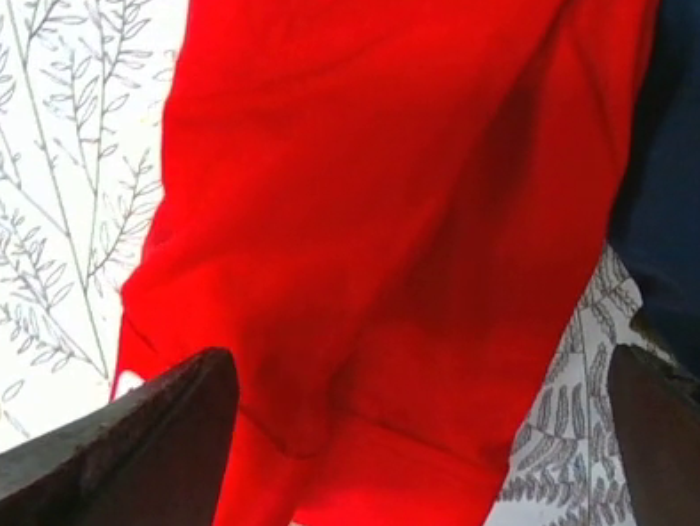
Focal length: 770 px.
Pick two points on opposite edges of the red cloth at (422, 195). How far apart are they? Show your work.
Actual size ≈ 8.6 cm
Endpoints: (165, 114), (598, 252)
Size in pixels = √((598 - 165)² + (252 - 114)²) = 454 px
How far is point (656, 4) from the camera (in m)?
0.126
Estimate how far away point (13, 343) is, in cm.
20.5
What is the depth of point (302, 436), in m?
0.156
